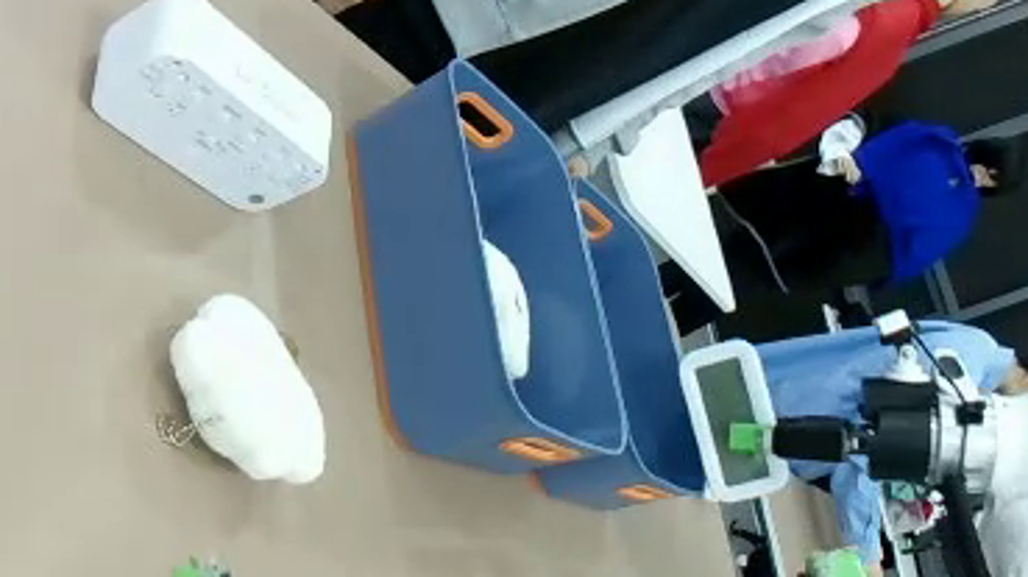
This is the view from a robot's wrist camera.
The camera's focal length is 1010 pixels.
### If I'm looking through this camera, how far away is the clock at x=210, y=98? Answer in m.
0.481 metres.

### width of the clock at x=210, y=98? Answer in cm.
7.9 centimetres.

